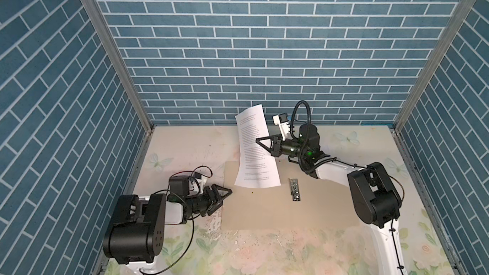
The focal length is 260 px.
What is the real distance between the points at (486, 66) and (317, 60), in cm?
52.4
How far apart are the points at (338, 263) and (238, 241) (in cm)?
33.5
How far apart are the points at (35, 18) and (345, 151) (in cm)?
111.9
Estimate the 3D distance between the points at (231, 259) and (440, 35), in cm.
107.5
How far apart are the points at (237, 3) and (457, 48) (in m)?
0.769
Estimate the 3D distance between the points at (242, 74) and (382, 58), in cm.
55.5
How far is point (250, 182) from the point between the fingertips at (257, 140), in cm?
17.8
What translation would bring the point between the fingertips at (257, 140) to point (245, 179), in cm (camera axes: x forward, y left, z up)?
9.7, 4.9, -15.5
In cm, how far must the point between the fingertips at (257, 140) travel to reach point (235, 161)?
20.7
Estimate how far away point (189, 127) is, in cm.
126.6
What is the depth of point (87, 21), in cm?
85.9
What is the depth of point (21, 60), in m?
0.610
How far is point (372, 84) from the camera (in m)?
1.104
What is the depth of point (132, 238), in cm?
48.6
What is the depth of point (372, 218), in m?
0.600
